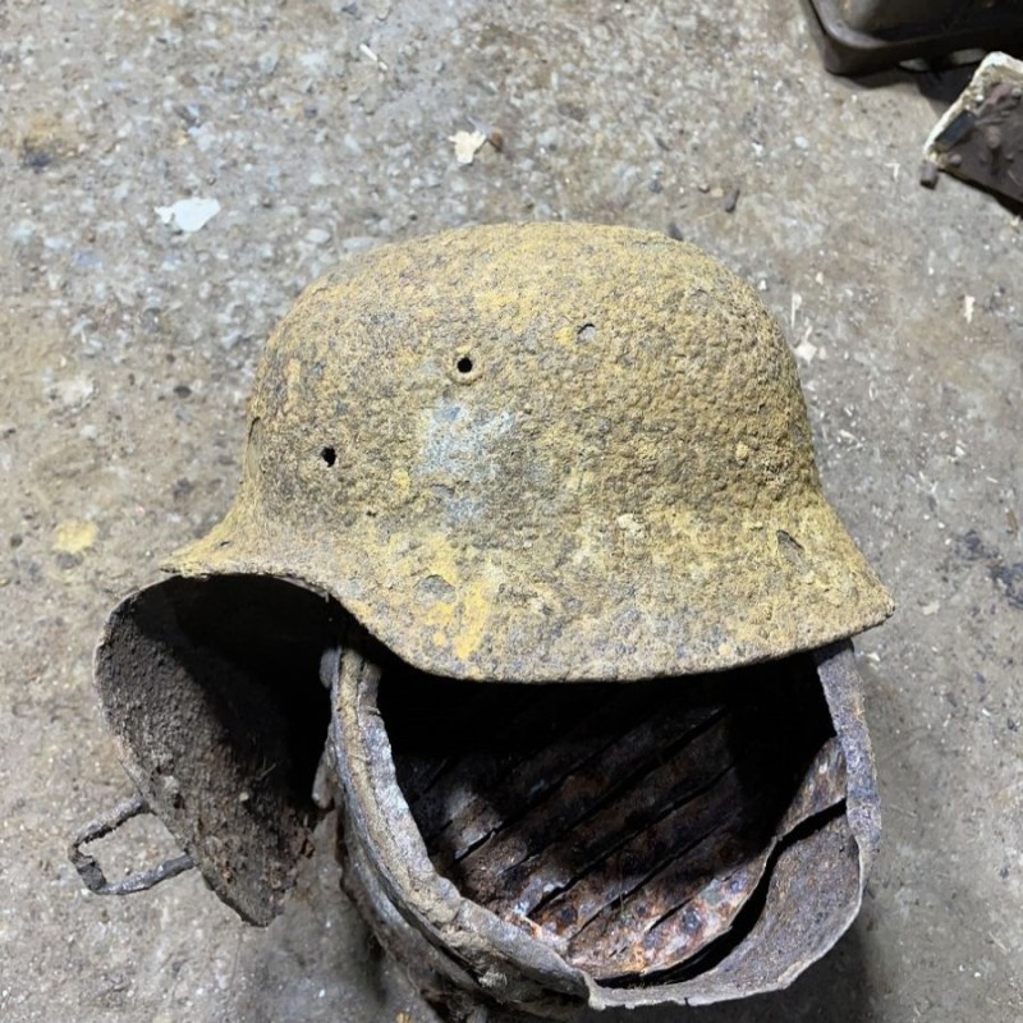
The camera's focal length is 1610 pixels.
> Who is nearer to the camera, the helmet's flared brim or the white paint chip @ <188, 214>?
The helmet's flared brim, I think.
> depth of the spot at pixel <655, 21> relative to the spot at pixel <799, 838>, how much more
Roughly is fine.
Around 303 mm deeper.
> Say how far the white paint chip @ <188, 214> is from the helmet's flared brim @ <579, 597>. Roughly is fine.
They're about 400 mm apart.
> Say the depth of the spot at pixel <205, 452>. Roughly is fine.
Roughly 828 mm.
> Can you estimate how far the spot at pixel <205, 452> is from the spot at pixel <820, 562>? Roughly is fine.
approx 354 mm
